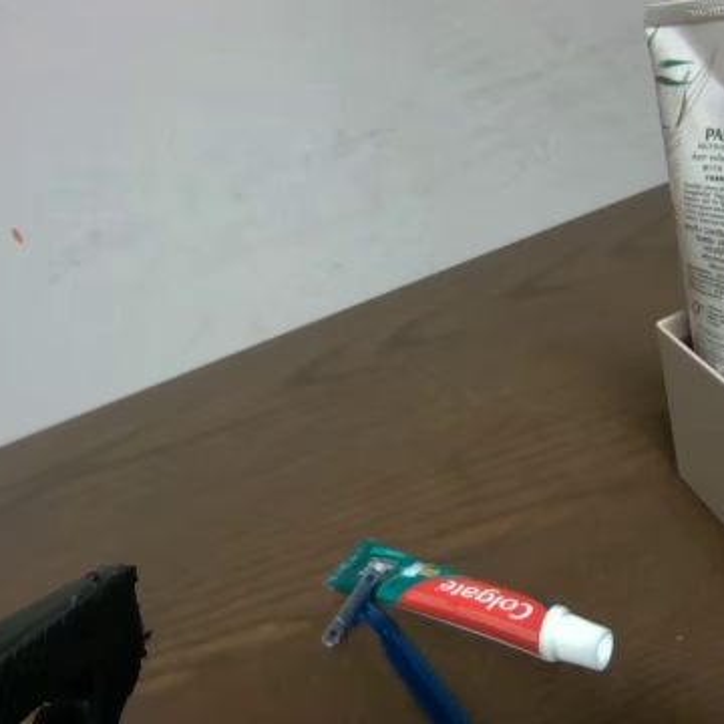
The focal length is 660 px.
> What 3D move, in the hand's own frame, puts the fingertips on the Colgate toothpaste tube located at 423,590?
7 millimeters left; 149 millimeters down; 149 millimeters forward
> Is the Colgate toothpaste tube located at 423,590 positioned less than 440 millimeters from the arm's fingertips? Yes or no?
yes
